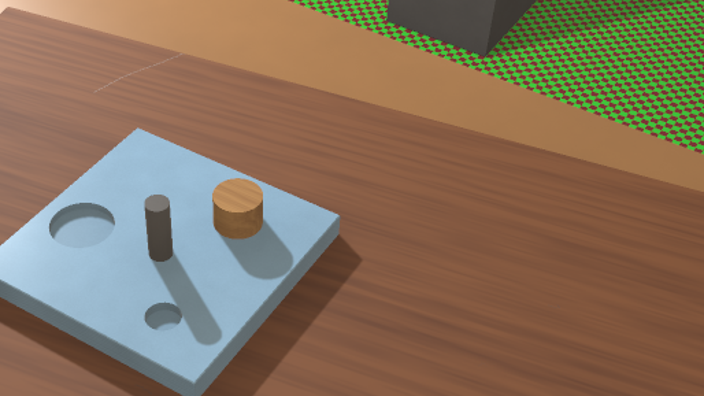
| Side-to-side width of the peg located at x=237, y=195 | 2.5 centimetres |
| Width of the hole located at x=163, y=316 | 1.8 centimetres |
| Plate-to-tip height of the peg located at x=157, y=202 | 3.4 centimetres |
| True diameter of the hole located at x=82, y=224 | 3.3 centimetres |
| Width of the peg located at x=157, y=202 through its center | 1.2 centimetres |
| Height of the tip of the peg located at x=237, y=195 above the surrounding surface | 1.8 centimetres |
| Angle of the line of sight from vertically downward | 48 deg |
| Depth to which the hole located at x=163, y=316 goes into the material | 0.5 centimetres |
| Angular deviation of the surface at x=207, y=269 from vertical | 90 deg |
